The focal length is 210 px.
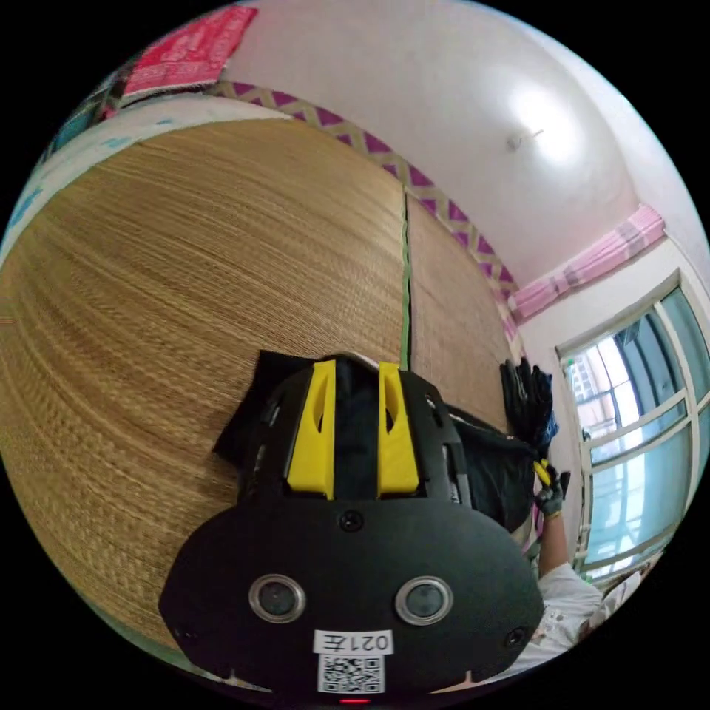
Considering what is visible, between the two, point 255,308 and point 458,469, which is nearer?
point 458,469

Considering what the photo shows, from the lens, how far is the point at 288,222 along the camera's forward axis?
0.32 m

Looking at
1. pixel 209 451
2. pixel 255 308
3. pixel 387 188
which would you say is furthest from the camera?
pixel 387 188

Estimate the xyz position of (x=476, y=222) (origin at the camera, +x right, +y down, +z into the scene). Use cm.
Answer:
(95.4, -112.3, 131.9)

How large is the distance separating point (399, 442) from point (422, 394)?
0.100ft

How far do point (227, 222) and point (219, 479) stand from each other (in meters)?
0.35

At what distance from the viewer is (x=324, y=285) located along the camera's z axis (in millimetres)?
313

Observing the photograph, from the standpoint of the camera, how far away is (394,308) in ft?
1.33

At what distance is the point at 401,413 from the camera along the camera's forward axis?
87mm

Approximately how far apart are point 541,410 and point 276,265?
32.91 inches

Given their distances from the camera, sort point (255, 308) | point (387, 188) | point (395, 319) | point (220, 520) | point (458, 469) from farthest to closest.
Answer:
point (387, 188)
point (395, 319)
point (255, 308)
point (458, 469)
point (220, 520)

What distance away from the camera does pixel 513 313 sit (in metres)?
1.67

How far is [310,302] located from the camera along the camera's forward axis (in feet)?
0.93

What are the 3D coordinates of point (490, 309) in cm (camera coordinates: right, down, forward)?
(75.0, -28.9, 103.4)

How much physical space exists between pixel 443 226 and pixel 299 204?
136.0cm

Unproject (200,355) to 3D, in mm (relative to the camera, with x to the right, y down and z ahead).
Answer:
(-163, -5, 174)

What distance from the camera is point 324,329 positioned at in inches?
11.09

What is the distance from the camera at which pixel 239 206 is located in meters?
0.27

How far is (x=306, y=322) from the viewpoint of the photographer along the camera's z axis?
26.8cm

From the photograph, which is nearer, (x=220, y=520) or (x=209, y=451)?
(x=220, y=520)

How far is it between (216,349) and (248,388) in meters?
0.05

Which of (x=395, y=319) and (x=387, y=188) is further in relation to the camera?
(x=387, y=188)

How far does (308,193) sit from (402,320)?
1.272 ft
